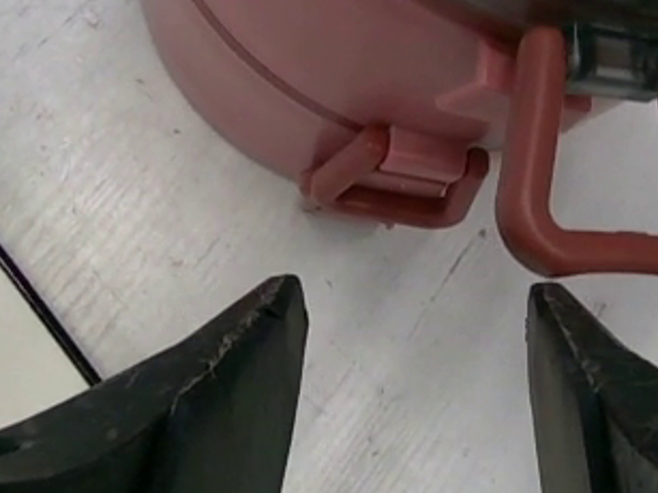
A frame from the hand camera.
Operator: Estimate the camera's range to the point at (69, 202). (in mm) Spell it out.
Robot: Two hundred forty-two millimetres.
Operator: Estimate the camera's range to the point at (65, 82). (in mm) Spell it out.
Robot: Two hundred forty-six millimetres.
Operator: Estimate the camera's range to the point at (144, 412). (in mm) Spell it out.
Robot: Ninety-one millimetres.
Operator: Estimate the camera's range to the point at (13, 211). (in mm) Spell it out.
Robot: Two hundred thirty-eight millimetres.
Operator: Estimate the camera's range to the point at (26, 91). (in mm) Spell it out.
Robot: Two hundred forty-three millimetres.
Operator: Estimate the camera's range to the point at (174, 103). (in mm) Spell it out.
Robot: Two hundred fifty-two millimetres.
Operator: What depth would a depth sensor at the camera report for the point at (48, 178)? (in mm) Spell it out.
Robot: Two hundred forty-one millimetres.
Operator: I want to know how far the point at (13, 211) is from the point at (48, 178). (in mm) Spell it out.
Robot: Twelve millimetres.
